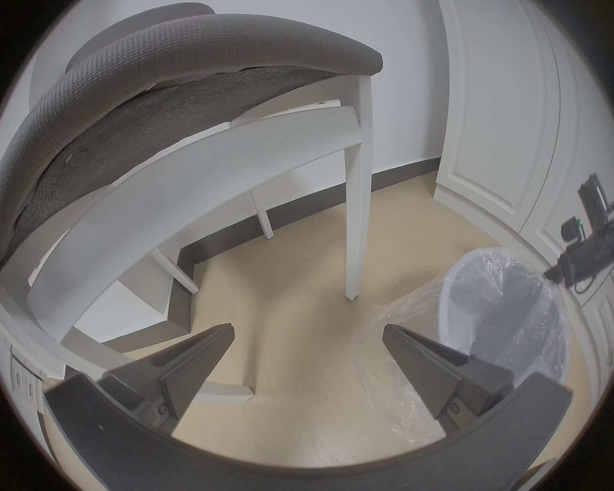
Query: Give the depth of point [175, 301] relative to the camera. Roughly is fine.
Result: 37 centimetres
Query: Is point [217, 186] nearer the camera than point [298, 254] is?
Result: yes
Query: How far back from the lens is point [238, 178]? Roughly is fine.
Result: 9 centimetres
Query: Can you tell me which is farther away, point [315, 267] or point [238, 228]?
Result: point [238, 228]
